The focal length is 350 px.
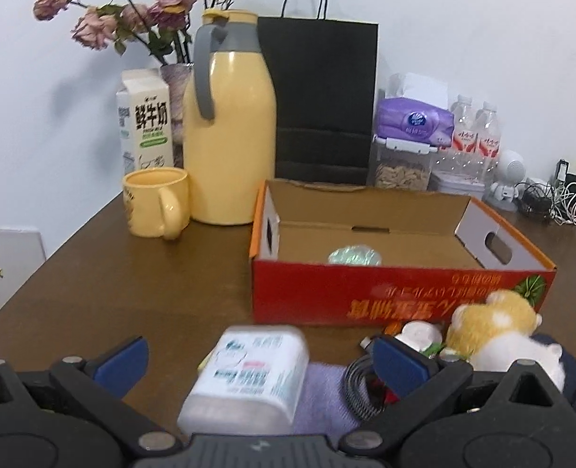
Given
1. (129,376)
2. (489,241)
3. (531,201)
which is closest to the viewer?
(129,376)

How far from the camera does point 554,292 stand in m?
0.386

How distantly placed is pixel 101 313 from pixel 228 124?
284 millimetres

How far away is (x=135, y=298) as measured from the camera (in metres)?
0.338

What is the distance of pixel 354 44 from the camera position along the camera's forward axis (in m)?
0.523

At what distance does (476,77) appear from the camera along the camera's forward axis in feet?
2.087

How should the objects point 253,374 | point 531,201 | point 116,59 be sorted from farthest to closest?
point 531,201
point 116,59
point 253,374

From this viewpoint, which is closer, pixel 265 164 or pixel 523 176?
pixel 265 164

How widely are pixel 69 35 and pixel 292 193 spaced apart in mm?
643

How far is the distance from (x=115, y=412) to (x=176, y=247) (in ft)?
1.288

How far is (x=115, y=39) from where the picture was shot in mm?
452

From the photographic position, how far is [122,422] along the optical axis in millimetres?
60

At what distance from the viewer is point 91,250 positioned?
0.420m

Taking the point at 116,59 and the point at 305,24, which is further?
the point at 116,59

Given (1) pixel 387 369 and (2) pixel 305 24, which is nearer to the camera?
(1) pixel 387 369

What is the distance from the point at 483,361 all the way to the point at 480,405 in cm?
17.5

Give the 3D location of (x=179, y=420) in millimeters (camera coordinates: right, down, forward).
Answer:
(-63, 110, 181)

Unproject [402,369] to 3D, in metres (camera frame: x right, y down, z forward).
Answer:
(0.041, 0.047, 0.113)

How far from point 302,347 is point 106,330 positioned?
0.632 feet

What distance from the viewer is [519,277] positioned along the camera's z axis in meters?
0.295

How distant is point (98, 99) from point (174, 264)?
1.670ft

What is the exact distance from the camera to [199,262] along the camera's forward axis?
41.0 cm

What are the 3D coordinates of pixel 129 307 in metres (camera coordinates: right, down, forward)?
(-0.158, 0.073, 0.323)
